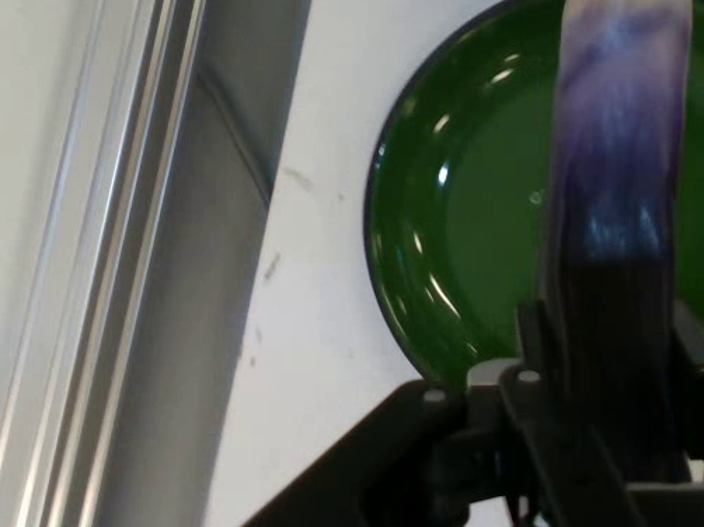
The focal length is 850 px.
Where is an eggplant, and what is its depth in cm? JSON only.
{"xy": [616, 145], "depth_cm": 15.5}
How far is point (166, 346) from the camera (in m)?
0.642
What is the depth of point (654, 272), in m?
0.156
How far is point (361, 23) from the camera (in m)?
0.491
